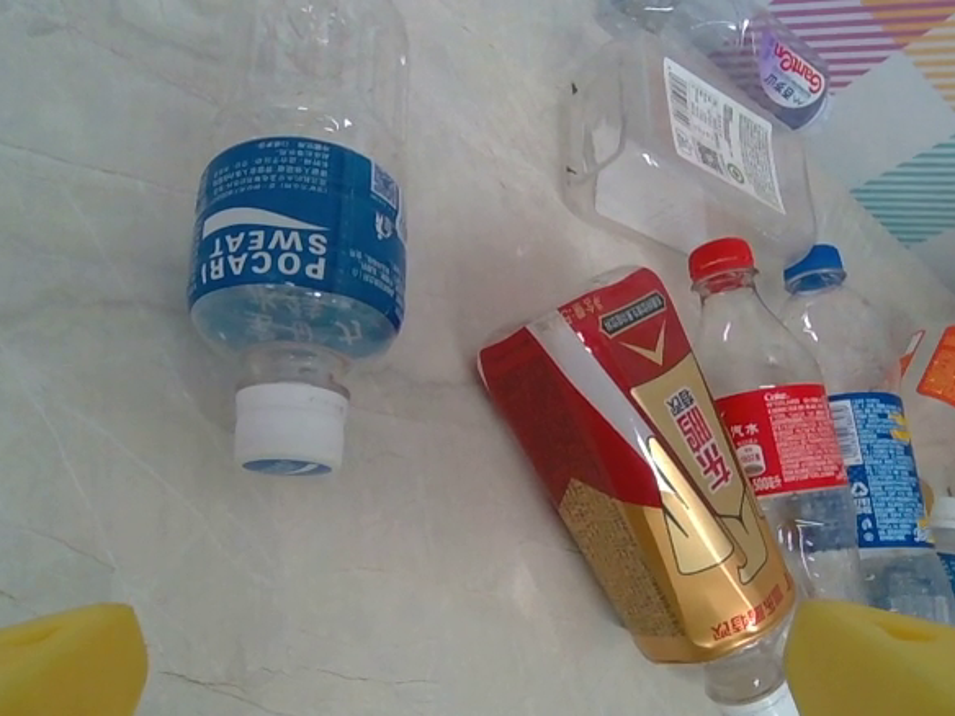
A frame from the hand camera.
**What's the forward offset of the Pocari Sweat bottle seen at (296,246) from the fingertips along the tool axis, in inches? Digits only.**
3.9

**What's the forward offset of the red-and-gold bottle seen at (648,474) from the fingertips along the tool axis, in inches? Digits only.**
4.5

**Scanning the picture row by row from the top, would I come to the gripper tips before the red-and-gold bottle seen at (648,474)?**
no

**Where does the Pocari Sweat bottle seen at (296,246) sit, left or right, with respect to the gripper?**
left

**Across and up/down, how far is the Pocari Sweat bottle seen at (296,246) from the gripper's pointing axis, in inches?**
left by 1.7, up by 1.3

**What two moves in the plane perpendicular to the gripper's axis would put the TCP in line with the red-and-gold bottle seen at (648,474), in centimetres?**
right by 6.4, down by 4.7

